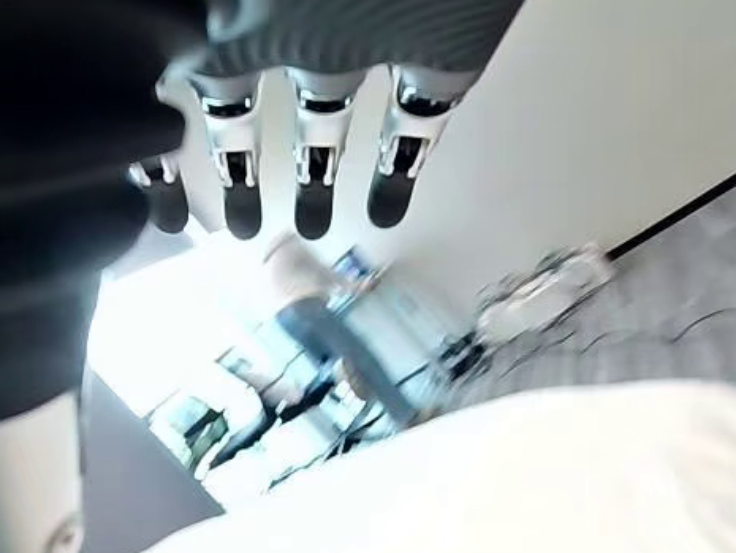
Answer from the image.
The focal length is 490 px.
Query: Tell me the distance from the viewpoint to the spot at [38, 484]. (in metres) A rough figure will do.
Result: ~0.07 m
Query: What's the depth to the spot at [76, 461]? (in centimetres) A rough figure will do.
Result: ~7 cm
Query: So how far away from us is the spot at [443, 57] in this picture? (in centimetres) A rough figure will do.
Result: ~11 cm
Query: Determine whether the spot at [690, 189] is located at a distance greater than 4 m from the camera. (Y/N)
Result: N
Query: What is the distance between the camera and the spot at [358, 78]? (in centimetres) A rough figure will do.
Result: ~15 cm
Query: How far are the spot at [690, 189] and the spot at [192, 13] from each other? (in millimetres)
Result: ~2099 mm
